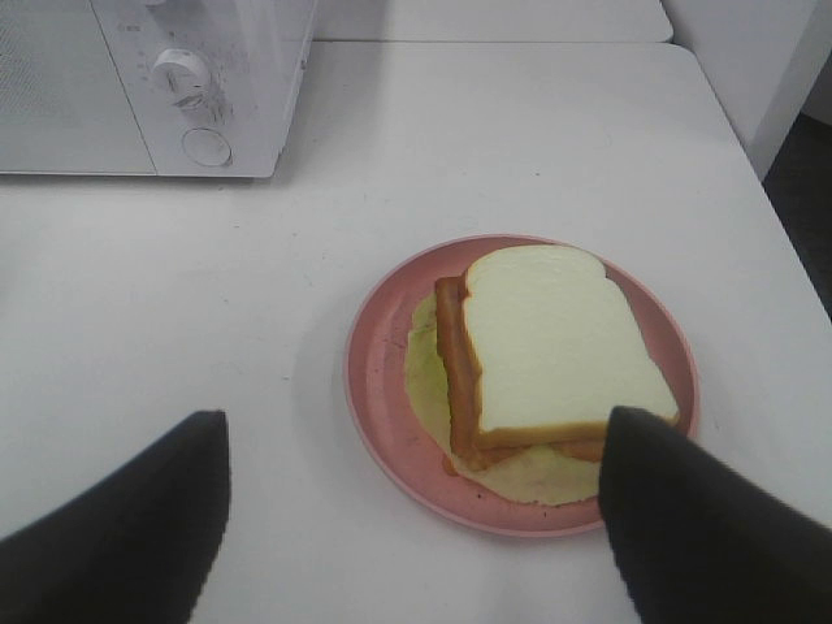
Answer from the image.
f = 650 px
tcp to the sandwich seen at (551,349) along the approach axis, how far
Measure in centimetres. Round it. 23
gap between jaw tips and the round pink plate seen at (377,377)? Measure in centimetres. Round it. 28
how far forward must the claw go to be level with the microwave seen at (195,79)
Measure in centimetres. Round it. 36
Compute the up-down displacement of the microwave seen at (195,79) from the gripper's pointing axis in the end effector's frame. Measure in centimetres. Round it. up by 5
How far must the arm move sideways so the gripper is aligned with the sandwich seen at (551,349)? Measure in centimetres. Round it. right by 8
